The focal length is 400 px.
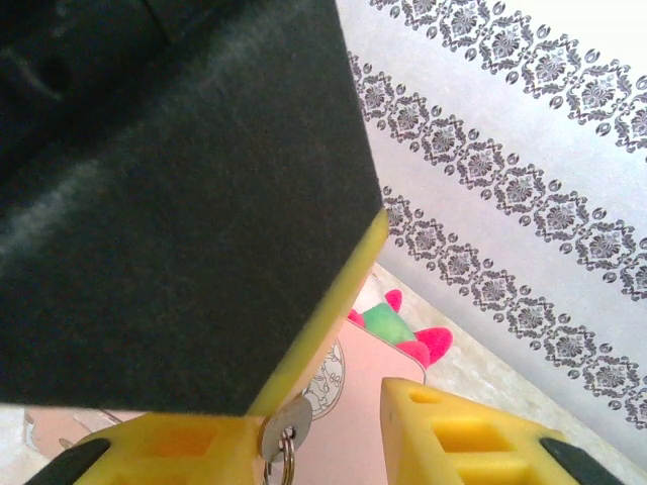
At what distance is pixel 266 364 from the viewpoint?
0.049 metres

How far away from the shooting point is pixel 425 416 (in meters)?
0.071

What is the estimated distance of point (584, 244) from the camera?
1.616ft

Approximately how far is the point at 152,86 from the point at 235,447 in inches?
2.09

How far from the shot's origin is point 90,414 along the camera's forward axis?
8.30 inches

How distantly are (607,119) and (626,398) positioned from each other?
0.356 m

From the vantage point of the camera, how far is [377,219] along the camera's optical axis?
0.197 ft

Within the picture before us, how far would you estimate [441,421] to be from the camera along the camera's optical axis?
7.1 centimetres

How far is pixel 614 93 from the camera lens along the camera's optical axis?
439 mm

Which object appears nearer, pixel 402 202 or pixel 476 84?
pixel 476 84

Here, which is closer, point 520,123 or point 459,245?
point 520,123

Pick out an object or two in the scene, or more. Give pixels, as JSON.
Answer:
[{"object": "key", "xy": [285, 425]}]

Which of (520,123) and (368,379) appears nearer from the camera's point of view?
(368,379)

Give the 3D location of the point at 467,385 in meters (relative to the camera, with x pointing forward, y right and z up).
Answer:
(0.489, 0.178, -0.172)

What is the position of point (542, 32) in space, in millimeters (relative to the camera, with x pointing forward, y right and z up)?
(456, 254, 248)

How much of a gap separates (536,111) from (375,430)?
422 mm

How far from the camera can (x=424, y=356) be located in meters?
0.364

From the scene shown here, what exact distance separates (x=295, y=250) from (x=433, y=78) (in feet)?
1.810
